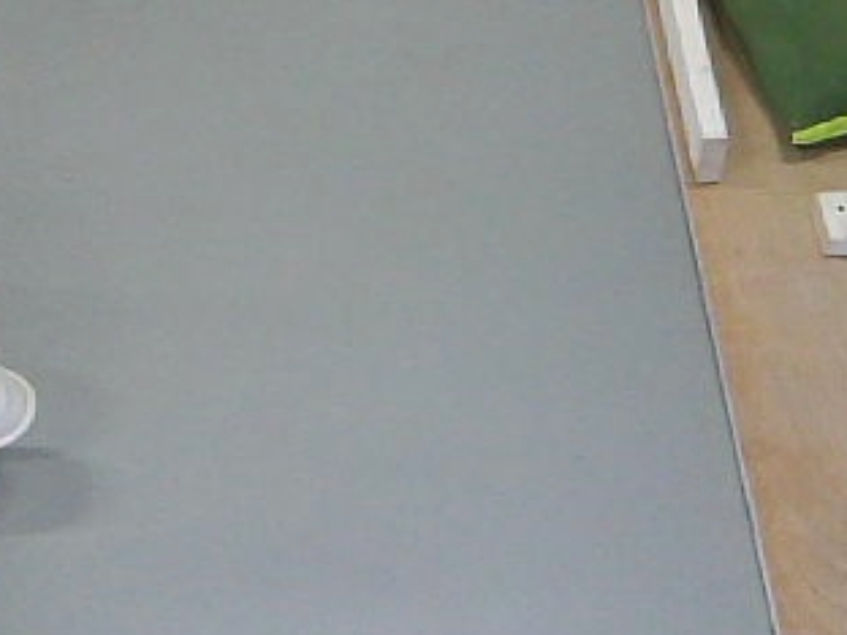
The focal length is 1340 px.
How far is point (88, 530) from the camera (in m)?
1.428
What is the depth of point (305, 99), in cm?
185.1
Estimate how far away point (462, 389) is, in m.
1.540
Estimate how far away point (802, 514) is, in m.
1.422
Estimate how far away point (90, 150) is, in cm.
179.4
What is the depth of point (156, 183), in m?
1.753
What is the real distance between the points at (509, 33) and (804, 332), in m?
0.644
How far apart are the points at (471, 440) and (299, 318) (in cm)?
26.2
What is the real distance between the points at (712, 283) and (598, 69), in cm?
41.2
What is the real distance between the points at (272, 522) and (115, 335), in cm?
31.6
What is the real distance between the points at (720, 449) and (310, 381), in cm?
47.4
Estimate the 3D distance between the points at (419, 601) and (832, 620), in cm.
41.9
